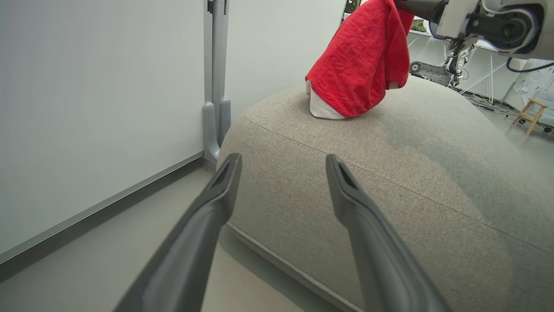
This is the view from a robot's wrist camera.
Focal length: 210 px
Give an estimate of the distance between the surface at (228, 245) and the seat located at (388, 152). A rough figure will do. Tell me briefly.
roughly 40 cm

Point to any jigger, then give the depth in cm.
The camera can't see the jigger from here.

